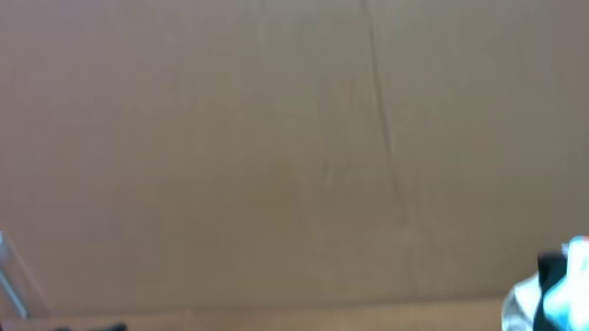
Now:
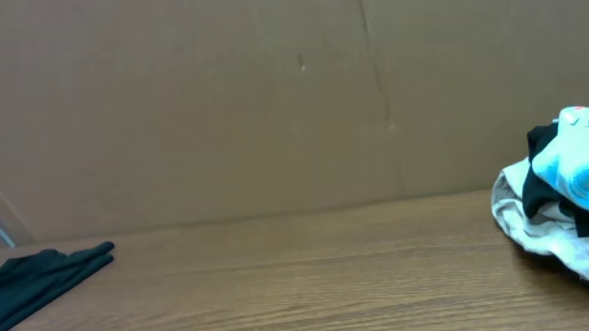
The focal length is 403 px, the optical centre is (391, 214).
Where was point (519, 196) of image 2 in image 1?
[529, 324]
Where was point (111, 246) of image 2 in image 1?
[124, 327]
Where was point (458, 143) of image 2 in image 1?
[470, 254]
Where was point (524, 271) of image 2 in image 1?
out of view
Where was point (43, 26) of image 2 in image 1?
[97, 127]
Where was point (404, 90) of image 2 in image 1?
[420, 204]
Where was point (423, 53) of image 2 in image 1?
[441, 173]
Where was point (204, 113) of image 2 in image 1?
[231, 210]
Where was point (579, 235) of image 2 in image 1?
out of view
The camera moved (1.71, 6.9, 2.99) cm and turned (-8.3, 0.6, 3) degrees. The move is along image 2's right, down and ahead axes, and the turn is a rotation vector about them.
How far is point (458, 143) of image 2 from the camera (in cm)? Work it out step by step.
Match in image 1: (470, 254)
Lens distortion: small
With the camera's turn undone = (470, 254) rotated by (8.3, -0.6, -3) degrees = (466, 191)
Disparity in y = 191 - 143 = 48 px
Pixels from centre = 191 - 214 = -23 px
Depth = (focal length · move down - pixels from centre · move ahead) / disparity = (403 · 6.9 - (-23) · 2.99) / 48 = (2780.7 - (-68.77)) / 48 = 2849.47 / 48 = 59.4 cm
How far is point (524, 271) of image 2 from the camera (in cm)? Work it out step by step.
Match in image 1: out of view, so can't triangulate
Estimated depth ≈ 42.0 cm
